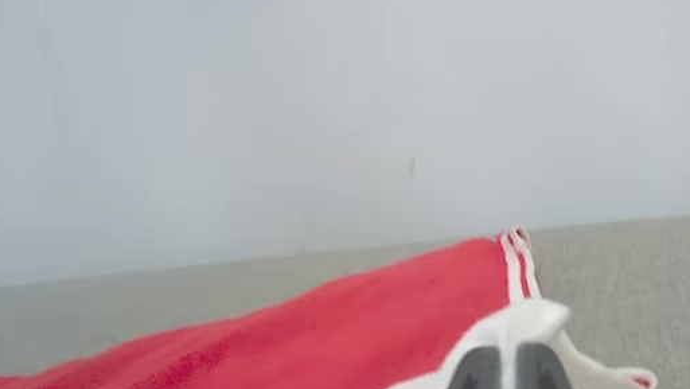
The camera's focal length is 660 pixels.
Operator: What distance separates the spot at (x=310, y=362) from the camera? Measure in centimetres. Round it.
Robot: 29 centimetres.
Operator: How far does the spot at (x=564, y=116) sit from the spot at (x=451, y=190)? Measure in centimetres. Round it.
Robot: 11 centimetres.
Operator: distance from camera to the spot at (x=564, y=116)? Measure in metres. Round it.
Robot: 0.51 metres.
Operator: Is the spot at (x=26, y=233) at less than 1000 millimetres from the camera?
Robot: Yes.
